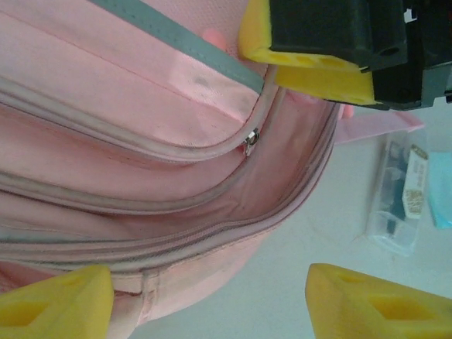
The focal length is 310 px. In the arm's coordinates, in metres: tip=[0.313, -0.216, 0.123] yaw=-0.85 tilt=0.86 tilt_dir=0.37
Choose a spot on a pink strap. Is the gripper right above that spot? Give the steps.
Pink strap: at (357, 128)
Spot straight below the gripper: (147, 277)
Gap right in the picture ≈ 0.183 m
Gap up in the picture ≈ 0.127 m
Picture right, in the arm's axes = (cos(yaw), sin(yaw)) = (cos(-0.85), sin(-0.85)) = (0.660, -0.751)
Picture up, in the arm's axes = (-sin(yaw), cos(yaw)) = (0.751, 0.660)
Move = gap right · picture right + gap up · picture up = 0.183 · (0.660, -0.751) + 0.127 · (0.751, 0.660) = (0.216, -0.054) m
Goal = tip + move = (0.313, -0.216) + (0.216, -0.054) = (0.529, -0.270) m
Length of the move = √(0.216² + (-0.054)²) = 0.223 m
Lined up (within 0.02 m)? 0.223 ≥ 0.02, so no
